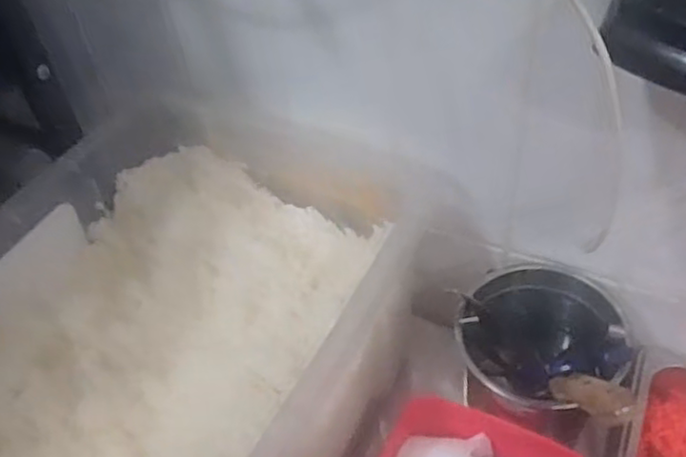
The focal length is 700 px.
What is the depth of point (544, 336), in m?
0.54
